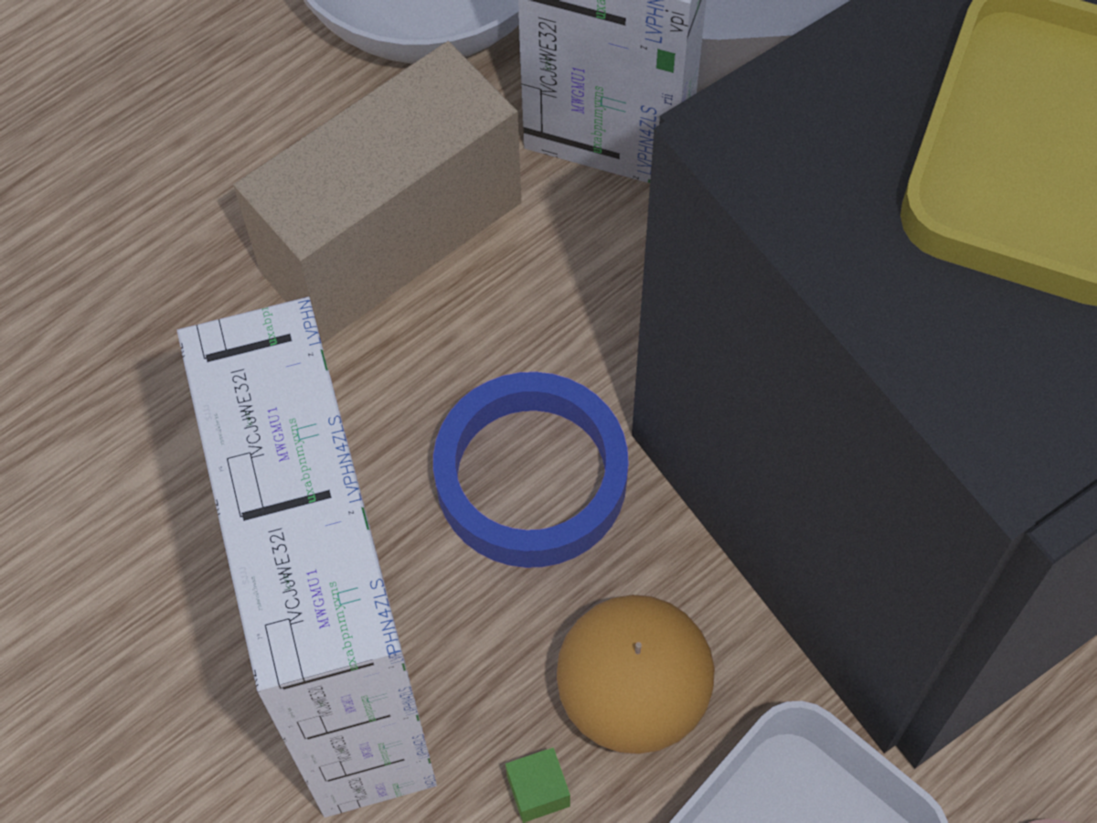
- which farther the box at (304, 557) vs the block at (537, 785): The block
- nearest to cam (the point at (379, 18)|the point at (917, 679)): The point at (917, 679)
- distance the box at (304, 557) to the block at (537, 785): 21.1 centimetres
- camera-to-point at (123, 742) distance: 90.0 centimetres
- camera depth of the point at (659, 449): 93.6 centimetres
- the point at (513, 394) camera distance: 95.2 centimetres
